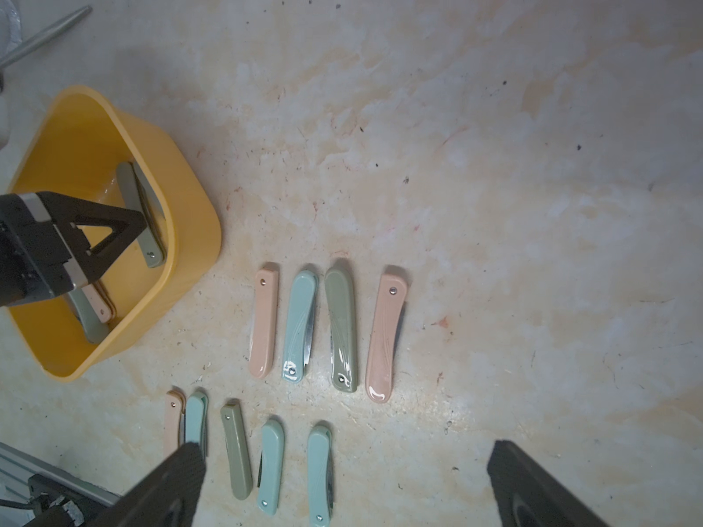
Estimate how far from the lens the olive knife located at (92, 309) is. Roughly 32.6 centimetres from the viewpoint.
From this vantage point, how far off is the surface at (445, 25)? Depth: 20.4 centimetres.
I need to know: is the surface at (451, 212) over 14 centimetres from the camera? yes
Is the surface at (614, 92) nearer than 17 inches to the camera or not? yes
